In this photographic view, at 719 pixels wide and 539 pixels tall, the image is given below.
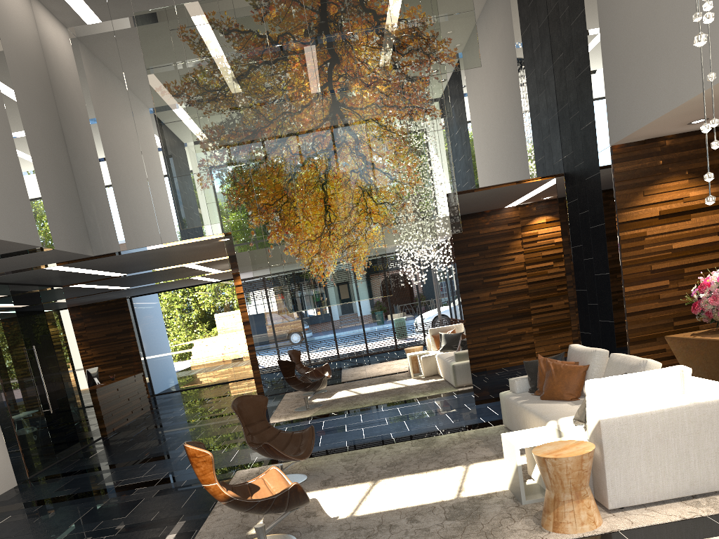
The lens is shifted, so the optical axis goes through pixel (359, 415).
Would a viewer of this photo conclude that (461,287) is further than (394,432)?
Yes

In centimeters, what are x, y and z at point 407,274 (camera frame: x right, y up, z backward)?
(63, 184, -794)

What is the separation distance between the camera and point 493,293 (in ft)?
35.7

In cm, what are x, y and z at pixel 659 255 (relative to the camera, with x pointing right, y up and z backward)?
(329, 175, -663)

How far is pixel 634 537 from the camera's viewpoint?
3.68m

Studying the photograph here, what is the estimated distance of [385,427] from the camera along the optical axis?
789cm

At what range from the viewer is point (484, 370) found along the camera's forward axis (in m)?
11.2

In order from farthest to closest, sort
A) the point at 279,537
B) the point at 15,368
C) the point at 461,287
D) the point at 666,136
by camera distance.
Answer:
the point at 461,287 > the point at 15,368 > the point at 666,136 > the point at 279,537

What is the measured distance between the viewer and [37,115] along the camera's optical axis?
690cm

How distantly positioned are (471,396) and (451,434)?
5.01 ft

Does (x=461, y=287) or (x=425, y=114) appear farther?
(x=461, y=287)

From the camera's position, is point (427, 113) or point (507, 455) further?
point (427, 113)

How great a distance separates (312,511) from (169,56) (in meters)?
5.19

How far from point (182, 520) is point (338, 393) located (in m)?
3.23

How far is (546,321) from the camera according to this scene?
11.0 meters

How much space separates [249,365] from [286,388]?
30.6 feet

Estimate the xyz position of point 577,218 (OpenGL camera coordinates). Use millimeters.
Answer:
(2732, 2460, -7586)

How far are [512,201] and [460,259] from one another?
1.30m

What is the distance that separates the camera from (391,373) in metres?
8.18

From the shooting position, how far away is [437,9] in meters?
6.53

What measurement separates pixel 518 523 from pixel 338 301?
3814mm

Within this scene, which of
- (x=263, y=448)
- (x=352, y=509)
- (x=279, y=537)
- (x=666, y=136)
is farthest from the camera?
(x=666, y=136)

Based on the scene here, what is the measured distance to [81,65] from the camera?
7.38 meters
